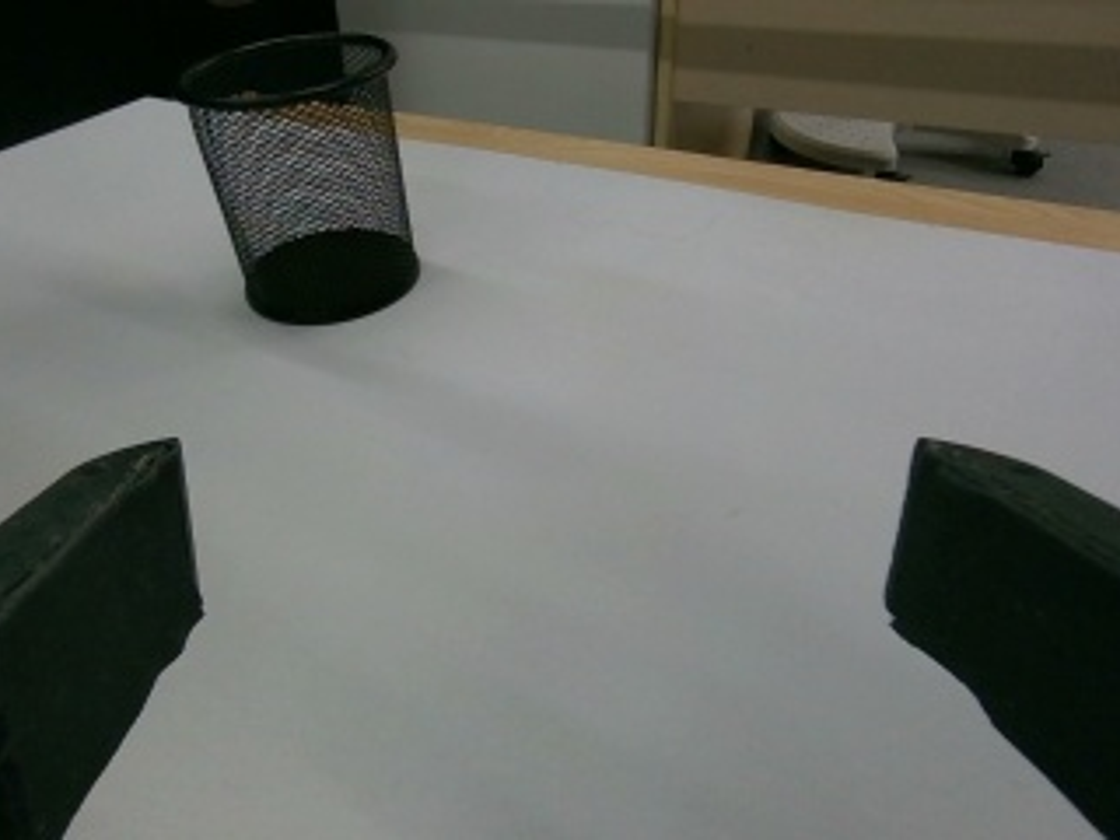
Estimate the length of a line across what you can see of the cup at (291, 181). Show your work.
Actual span ≈ 7.5 cm
Edge pixels: (215, 191), (399, 169)
Span in the image = √((399 - 215)² + (191 - 169)²) = 185 px
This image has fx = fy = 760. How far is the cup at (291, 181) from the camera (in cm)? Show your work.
Depth = focal length × actual span / span in the image = 760 × 7.5 / 185 = 30.8 cm
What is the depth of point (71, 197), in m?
0.481
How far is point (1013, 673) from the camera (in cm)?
7.7
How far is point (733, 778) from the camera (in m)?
0.167
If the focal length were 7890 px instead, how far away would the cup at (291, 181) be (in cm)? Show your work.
Depth = focal length × actual span / span in the image = 7890 × 7.5 / 185 = 319.9 cm
